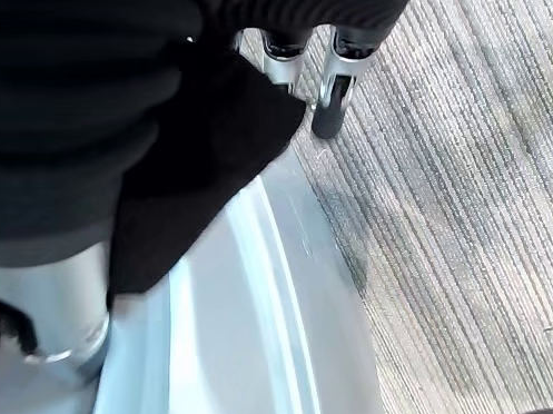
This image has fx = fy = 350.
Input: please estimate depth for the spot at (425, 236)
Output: Along the camera's viewing axis, the spot at (425, 236) is 37.0cm out.
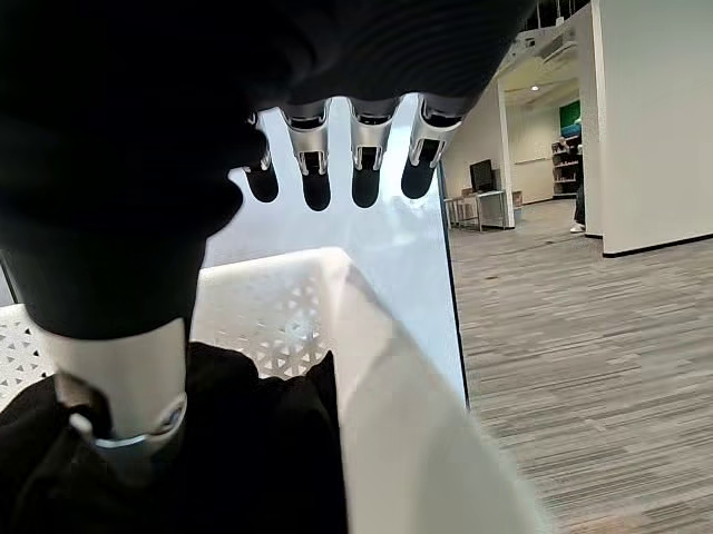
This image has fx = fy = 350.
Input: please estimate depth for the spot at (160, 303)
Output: Along the camera's viewing axis, the spot at (160, 303) is 6.2cm out.
